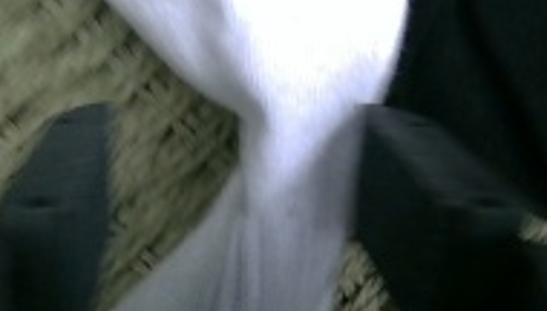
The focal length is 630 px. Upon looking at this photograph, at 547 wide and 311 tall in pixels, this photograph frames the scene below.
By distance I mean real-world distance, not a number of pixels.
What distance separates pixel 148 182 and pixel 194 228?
0.015 m

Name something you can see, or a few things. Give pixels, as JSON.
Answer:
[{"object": "white sock", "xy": [277, 240]}]

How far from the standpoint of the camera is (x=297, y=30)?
0.088 metres

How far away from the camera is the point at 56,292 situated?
0.239 feet

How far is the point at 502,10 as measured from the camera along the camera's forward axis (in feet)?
0.460

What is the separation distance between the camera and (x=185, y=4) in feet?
0.303

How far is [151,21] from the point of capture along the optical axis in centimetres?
9.8

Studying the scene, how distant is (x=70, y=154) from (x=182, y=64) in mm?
24

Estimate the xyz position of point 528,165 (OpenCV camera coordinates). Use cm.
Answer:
(5.6, 0.2, 14.7)

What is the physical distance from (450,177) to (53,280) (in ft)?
0.167

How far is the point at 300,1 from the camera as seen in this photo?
0.088 metres

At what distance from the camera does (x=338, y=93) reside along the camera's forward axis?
0.091 metres

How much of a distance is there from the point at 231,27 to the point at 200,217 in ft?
0.205

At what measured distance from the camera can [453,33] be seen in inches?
5.52

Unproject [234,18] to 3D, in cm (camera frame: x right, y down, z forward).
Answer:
(-0.6, -1.9, 8.7)
